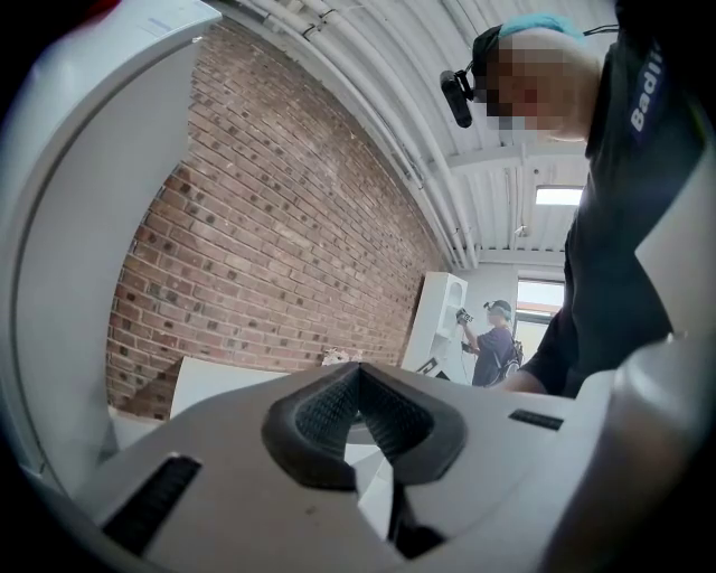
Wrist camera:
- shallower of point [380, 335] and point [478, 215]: point [380, 335]
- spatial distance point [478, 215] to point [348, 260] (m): 2.27
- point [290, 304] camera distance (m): 0.85
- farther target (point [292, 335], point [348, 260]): point [348, 260]
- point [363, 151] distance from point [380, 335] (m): 1.55
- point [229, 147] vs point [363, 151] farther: point [363, 151]
